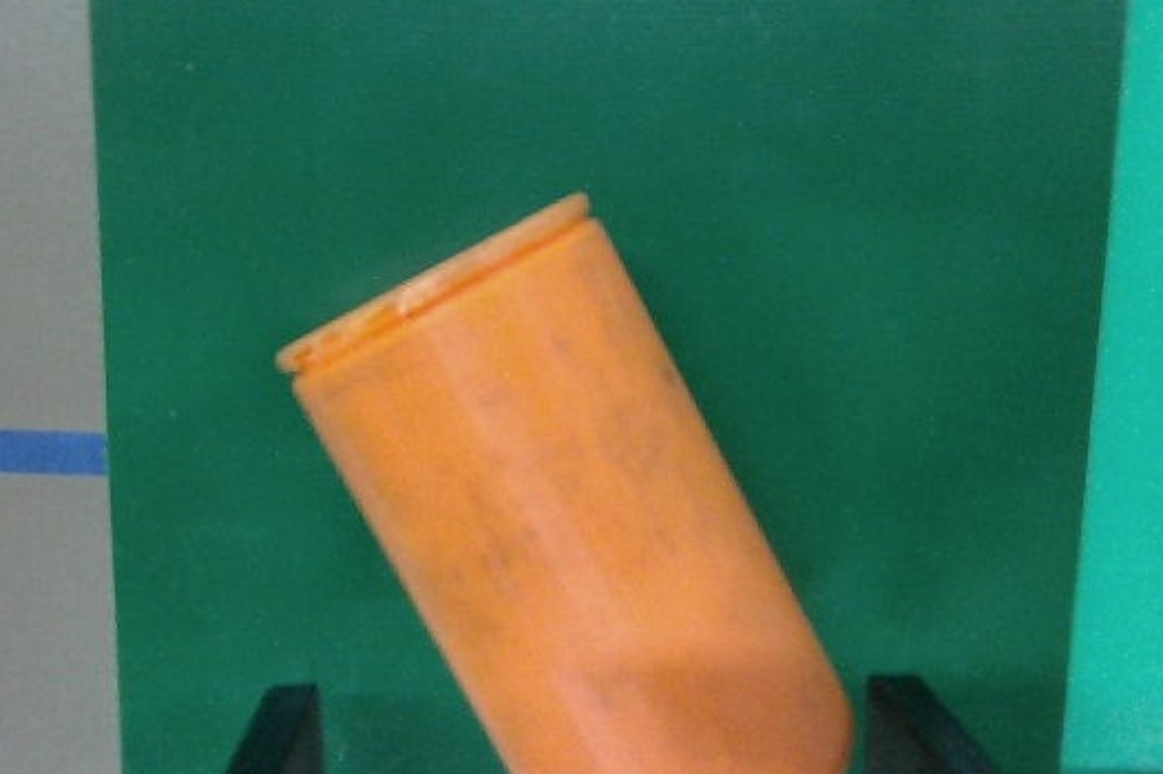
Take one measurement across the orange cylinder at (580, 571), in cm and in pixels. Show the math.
True span ≈ 4.8 cm
Edges: (440, 646), (737, 489)
Span in pixels = sqrt((737 - 440)^2 + (646 - 489)^2) = 336 px
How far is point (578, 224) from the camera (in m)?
0.14
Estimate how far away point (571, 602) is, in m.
0.14
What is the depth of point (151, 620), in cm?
16.0
